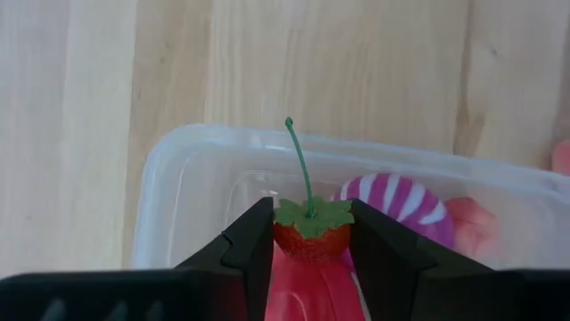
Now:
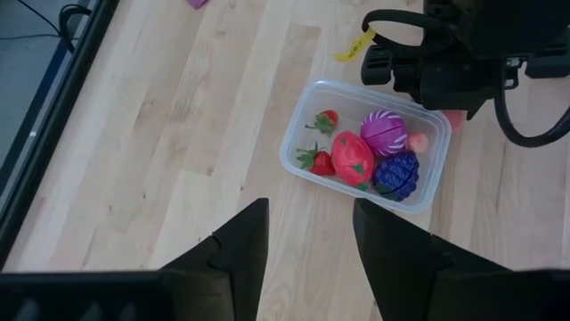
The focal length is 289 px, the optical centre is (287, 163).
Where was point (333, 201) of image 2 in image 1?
out of view
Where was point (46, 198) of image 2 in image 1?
out of view
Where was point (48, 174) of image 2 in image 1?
out of view
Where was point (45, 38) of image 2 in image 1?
out of view
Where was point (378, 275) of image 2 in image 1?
on the gripper
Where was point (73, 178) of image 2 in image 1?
out of view
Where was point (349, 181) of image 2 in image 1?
out of view
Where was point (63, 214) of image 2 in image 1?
out of view
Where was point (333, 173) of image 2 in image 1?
out of view
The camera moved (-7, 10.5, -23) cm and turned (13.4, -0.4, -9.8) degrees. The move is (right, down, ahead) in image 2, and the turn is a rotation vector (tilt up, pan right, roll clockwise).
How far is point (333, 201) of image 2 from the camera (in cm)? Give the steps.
Match in image 1: out of view, so can't triangulate
Estimated depth ≈ 36.2 cm
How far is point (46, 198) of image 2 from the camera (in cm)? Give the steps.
Match in image 1: out of view, so can't triangulate
Estimated depth ≈ 41.1 cm
